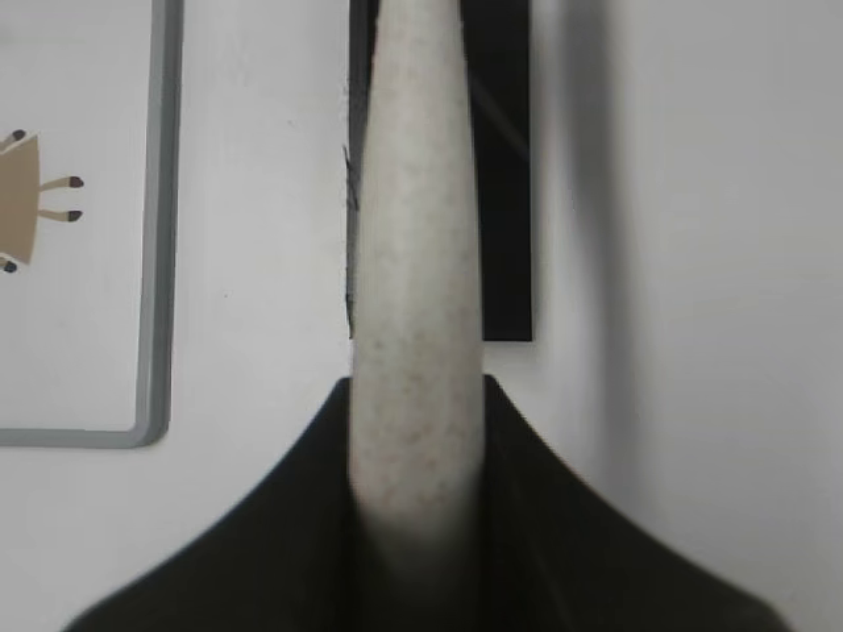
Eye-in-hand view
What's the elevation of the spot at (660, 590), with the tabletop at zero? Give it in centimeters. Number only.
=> 21.5
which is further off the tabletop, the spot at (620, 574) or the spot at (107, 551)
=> spot at (620, 574)
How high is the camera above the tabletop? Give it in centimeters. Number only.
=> 28.0
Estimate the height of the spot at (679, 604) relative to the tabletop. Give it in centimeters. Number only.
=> 21.7
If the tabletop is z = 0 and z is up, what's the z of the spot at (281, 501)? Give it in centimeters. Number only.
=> 20.3
